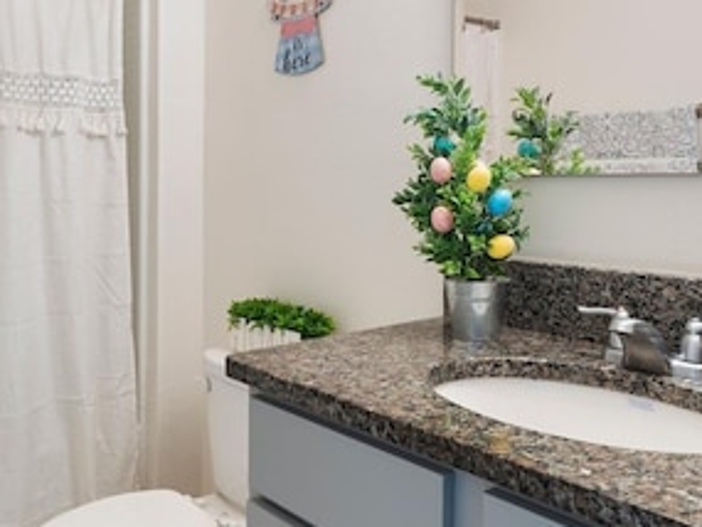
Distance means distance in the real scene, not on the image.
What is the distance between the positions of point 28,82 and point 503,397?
148cm

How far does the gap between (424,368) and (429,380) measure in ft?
0.12

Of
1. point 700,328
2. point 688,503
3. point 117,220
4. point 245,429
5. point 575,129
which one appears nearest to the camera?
point 688,503

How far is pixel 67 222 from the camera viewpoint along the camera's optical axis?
192 centimetres

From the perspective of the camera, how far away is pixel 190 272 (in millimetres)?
2128

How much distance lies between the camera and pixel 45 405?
1936 millimetres

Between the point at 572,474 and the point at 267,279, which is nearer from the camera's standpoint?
the point at 572,474

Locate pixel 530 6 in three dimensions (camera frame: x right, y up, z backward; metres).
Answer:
(0.32, 0.47, -1.29)

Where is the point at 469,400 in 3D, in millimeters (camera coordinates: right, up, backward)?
(164, -192, -1078)

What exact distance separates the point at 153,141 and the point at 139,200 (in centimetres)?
19

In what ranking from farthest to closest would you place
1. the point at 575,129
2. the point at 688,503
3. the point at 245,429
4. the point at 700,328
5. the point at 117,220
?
the point at 117,220 → the point at 245,429 → the point at 575,129 → the point at 700,328 → the point at 688,503

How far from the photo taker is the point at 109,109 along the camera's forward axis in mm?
1970

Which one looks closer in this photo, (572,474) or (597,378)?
(572,474)

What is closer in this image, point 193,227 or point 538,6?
point 538,6

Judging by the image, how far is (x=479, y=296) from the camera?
1.22 meters

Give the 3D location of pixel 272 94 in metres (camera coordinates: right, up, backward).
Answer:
(-0.21, 0.45, -1.82)

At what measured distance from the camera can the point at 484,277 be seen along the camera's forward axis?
1.24m

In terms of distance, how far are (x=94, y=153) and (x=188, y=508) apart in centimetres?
100

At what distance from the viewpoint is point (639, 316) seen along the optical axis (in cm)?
117

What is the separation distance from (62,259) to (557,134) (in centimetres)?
136

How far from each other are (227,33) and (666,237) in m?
1.31

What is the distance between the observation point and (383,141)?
156 centimetres

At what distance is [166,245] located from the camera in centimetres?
207
